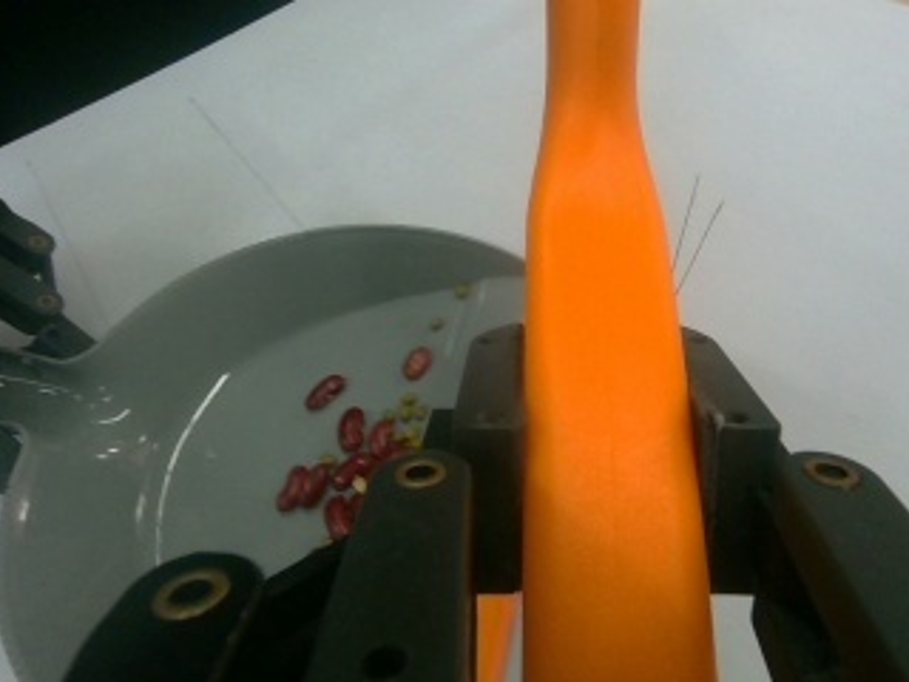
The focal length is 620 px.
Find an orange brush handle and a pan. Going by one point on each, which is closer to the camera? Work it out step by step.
Orange brush handle: pixel (614, 603), depth ≈ 7.1 cm
Pan: pixel (169, 427), depth ≈ 22.1 cm
Depths: 7.1 < 22.1
Closer to the camera: orange brush handle
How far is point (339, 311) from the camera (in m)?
0.24
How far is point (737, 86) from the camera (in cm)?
28.8
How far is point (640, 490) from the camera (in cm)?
7.7
